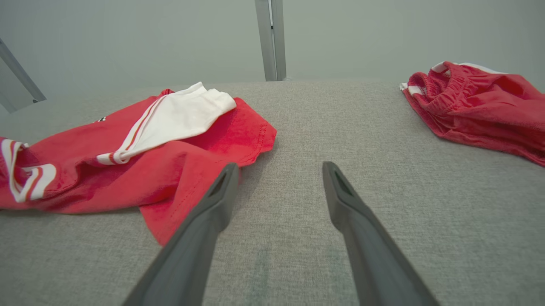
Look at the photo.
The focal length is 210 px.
Is it the case that the spot at pixel (385, 76) is closer to the camera than the spot at pixel (150, 207)?
1: Yes
2: No
2
Find out if the spot at pixel (362, 109) is farther than 5 inches from the camera
1: No
2: Yes
2
Of the spot at pixel (320, 193) and the spot at pixel (440, 262), which is a longer way from the camera?
1: the spot at pixel (440, 262)
2: the spot at pixel (320, 193)
2
How far away does the spot at pixel (487, 292) sit from the point where this was shot?
1: 4 inches
2: 7 inches
1
Estimate the real-world distance between the spot at pixel (320, 193) and the spot at pixel (385, 76).
1: 52 inches
2: 104 inches
3: 26 inches
3
Can you tell how far the spot at pixel (399, 31) is from the camera?
1: 23 inches
2: 12 inches
3: 44 inches
1
